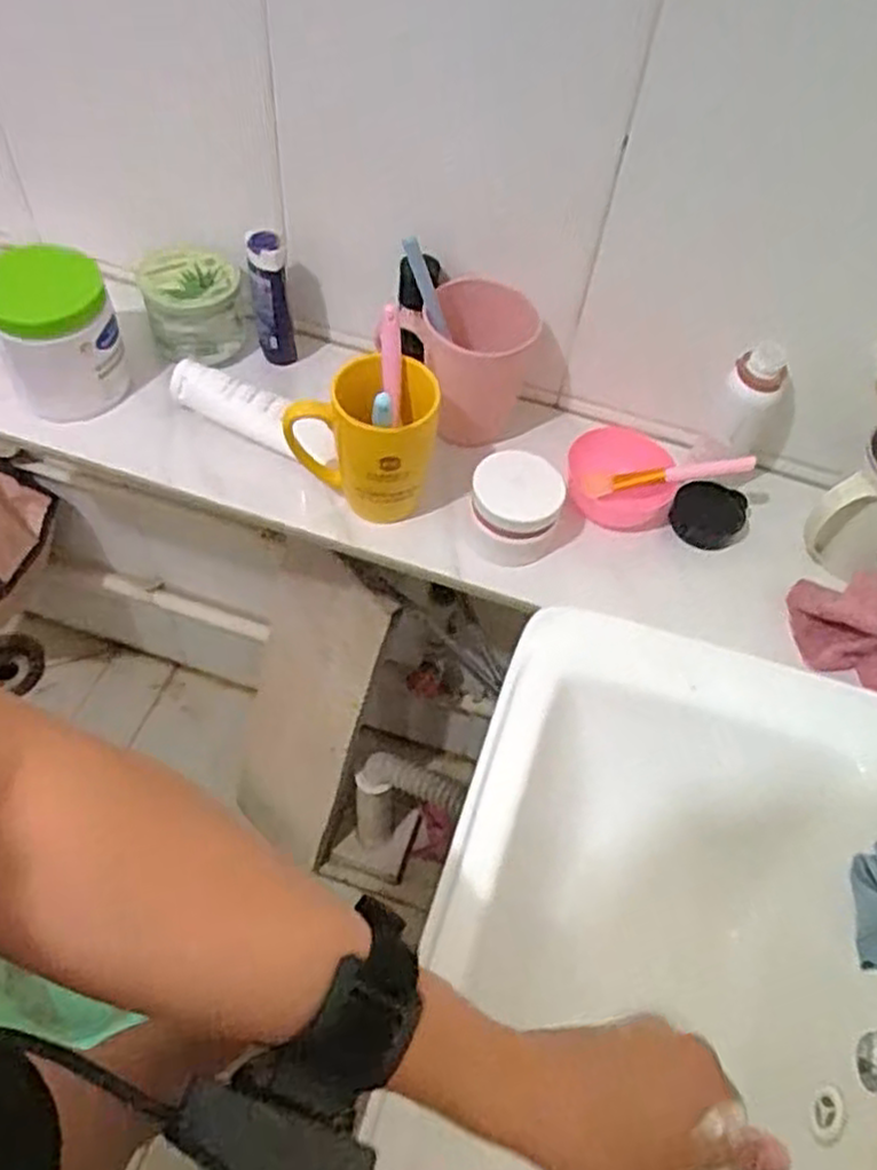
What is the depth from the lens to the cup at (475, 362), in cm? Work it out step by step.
Edge pixels: (497, 282), (448, 442)
Physical size across the line of sight: about 12.7 cm
Apparent size = sqrt((497 - 448)^2 + (442 - 282)^2) = 167 px
Focal length: about 820 px
Depth = focal length * physical size / apparent size = 820 * 12.7 / 167 = 62.4 cm
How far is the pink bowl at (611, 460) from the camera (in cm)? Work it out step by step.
Edge pixels: (567, 486), (676, 486)
Physical size across the line of sight: about 8.4 cm
Apparent size = 676 - 567 = 109 px
Depth = focal length * physical size / apparent size = 820 * 8.4 / 109 = 63.2 cm
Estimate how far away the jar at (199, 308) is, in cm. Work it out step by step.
Edge pixels: (202, 249), (202, 364)
Physical size across the line of sight: about 9.3 cm
Apparent size = 364 - 249 = 115 px
Depth = focal length * physical size / apparent size = 820 * 9.3 / 115 = 66.3 cm
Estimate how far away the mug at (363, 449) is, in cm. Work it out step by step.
Edge pixels: (371, 352), (371, 523)
Physical size across the line of sight: about 12.2 cm
Apparent size = 523 - 352 = 171 px
Depth = focal length * physical size / apparent size = 820 * 12.2 / 171 = 58.5 cm
